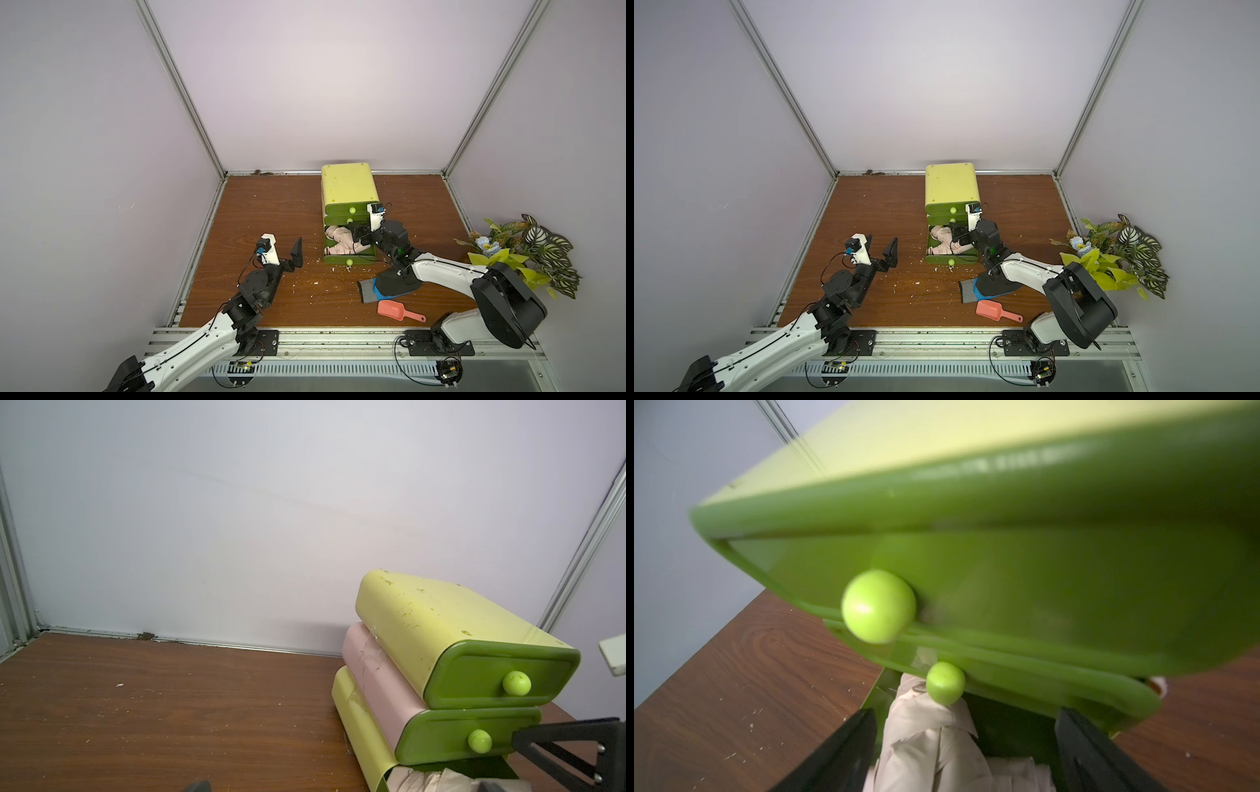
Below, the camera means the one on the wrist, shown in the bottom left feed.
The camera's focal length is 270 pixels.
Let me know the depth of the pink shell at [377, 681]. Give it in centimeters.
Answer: 30.9 centimeters
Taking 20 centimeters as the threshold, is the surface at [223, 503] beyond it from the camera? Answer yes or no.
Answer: yes
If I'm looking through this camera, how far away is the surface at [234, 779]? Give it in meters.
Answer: 0.304 meters
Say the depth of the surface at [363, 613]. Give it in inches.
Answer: 14.4 inches
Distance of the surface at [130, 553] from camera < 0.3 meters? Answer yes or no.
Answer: no
